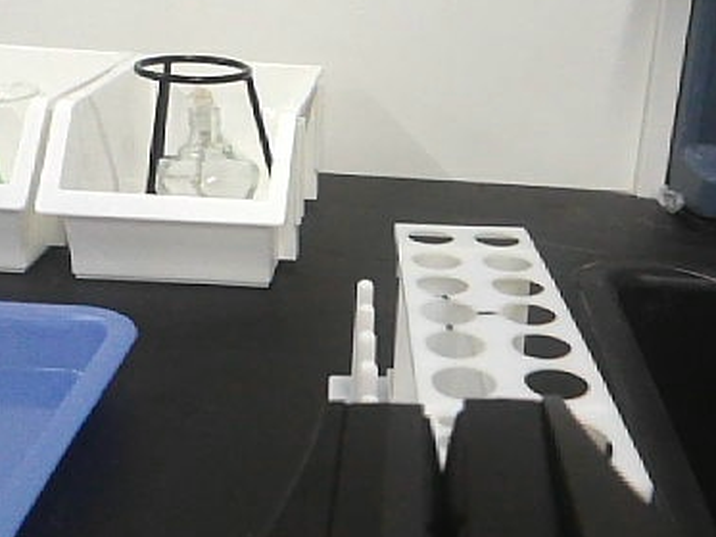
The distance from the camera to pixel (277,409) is 50.2 cm.
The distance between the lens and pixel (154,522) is 41.9 cm.
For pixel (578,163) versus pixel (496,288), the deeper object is pixel (578,163).
